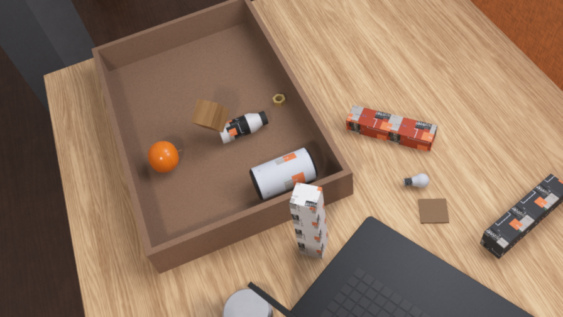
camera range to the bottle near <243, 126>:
115.8 cm.
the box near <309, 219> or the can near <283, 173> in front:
The box.
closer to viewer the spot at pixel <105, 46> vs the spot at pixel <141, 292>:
The spot at pixel <141, 292>.
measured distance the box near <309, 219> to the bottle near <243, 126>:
34.0 cm.
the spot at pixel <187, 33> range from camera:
137.0 cm.
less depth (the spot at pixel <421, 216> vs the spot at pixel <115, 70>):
The spot at pixel <421, 216>.
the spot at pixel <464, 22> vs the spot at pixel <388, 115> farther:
The spot at pixel <464, 22>.
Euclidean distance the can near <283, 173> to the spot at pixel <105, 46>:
58.2 cm.
